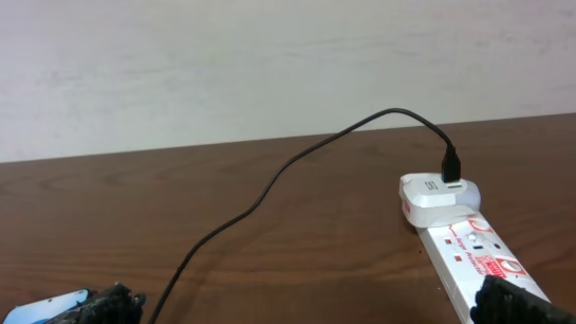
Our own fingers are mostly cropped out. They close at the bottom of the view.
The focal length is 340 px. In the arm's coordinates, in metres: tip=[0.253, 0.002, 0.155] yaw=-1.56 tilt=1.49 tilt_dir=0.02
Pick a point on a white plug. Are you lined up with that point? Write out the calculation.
White plug: at (439, 202)
Going straight down, the gripper lands: below the image
Offset right in the image ≈ 0.120 m
Offset up in the image ≈ 0.207 m
Image right, in the arm's axes = (cos(yaw), sin(yaw)) = (cos(-1.56), sin(-1.56)) = (0.011, -1.000)
Image up, in the arm's axes = (-sin(yaw), cos(yaw)) = (1.000, 0.011)
Move = offset right · image right + offset up · image up = 0.120 · (0.011, -1.000) + 0.207 · (1.000, 0.011) = (0.208, -0.118) m
New position = tip + move = (0.253, 0.002) + (0.208, -0.118) = (0.461, -0.116) m
Distance to move = √(0.208² + (-0.118)²) = 0.239 m
Lined up (within 0.02 m)? 0.239 ≥ 0.02, so no
